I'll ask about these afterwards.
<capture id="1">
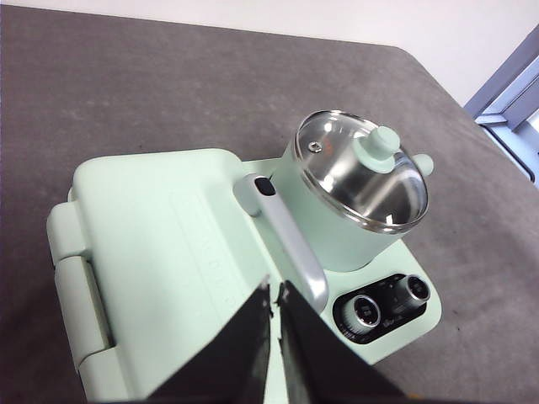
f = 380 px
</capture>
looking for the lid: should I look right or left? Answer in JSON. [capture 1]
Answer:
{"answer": "right"}
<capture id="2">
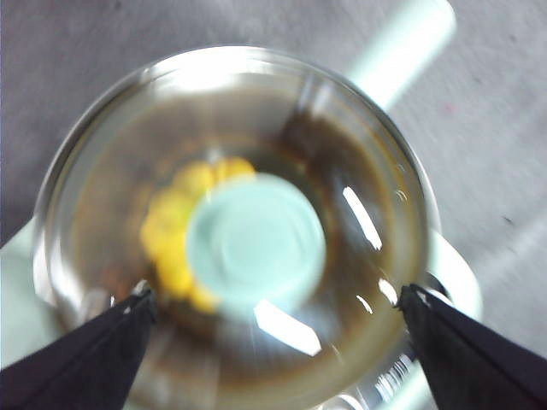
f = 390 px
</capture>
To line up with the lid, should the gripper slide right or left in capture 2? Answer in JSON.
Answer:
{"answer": "left"}
